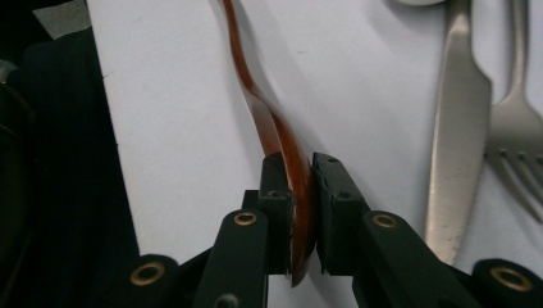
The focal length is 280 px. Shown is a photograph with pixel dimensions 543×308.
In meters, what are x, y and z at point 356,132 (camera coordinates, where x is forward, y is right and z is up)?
(0.122, 0.038, 0.009)

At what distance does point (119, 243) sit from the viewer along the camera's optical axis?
0.205 meters

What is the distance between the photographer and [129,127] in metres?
0.147

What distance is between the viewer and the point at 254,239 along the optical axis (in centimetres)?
5.9

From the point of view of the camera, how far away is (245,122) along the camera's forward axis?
0.135m

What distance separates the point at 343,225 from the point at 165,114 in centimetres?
11.3

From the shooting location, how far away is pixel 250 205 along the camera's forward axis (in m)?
0.081

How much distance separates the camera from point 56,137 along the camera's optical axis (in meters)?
0.237

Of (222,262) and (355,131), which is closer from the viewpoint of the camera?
(222,262)

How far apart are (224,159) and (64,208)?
16.8 cm

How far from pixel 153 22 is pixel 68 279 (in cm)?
18.9

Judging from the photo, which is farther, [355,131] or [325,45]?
[325,45]

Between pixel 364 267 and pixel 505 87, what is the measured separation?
0.359 feet

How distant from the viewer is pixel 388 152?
0.382 ft

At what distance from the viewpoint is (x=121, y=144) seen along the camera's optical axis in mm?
143

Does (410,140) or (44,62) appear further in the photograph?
(44,62)

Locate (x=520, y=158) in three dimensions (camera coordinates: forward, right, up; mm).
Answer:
(105, 95, -2)

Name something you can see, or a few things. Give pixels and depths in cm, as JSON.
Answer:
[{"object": "spoon", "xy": [296, 173], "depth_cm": 8.3}, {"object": "metal knife", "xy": [457, 127], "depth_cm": 11.1}, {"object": "fork", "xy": [519, 127], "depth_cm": 10.9}]
